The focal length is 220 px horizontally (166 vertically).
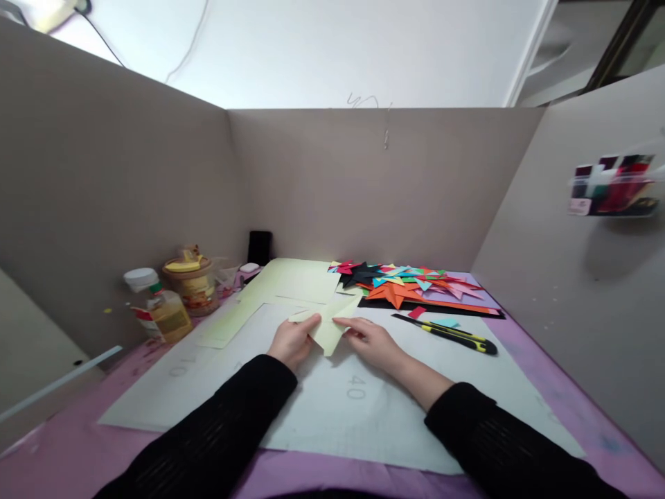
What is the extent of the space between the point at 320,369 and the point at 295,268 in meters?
0.418

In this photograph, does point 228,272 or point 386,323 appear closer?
point 386,323

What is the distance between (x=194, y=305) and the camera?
19.52 inches

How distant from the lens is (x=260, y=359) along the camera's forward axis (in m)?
0.349

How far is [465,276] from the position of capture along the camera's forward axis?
2.346 ft

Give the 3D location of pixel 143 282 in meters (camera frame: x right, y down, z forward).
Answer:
(-0.318, 0.075, 0.378)

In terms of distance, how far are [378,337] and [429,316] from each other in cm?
23.1

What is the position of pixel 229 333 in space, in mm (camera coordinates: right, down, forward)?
(-214, 233, 462)

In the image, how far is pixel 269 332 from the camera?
466 millimetres

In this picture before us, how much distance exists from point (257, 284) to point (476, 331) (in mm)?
574

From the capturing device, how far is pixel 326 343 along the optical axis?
0.389m

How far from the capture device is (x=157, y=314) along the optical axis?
15.91 inches

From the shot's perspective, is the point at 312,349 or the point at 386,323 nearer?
the point at 312,349

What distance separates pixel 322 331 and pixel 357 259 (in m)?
0.432

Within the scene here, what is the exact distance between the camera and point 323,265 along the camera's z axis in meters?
0.751

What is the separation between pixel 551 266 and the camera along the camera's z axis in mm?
419

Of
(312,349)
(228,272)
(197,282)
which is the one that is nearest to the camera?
(312,349)

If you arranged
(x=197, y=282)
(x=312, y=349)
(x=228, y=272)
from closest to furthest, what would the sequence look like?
(x=312, y=349) < (x=197, y=282) < (x=228, y=272)

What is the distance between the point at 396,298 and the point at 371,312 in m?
0.085

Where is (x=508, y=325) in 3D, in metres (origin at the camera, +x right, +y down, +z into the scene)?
(0.422, 0.242, 0.507)

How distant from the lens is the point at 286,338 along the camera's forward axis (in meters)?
0.369

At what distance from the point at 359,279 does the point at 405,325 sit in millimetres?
215
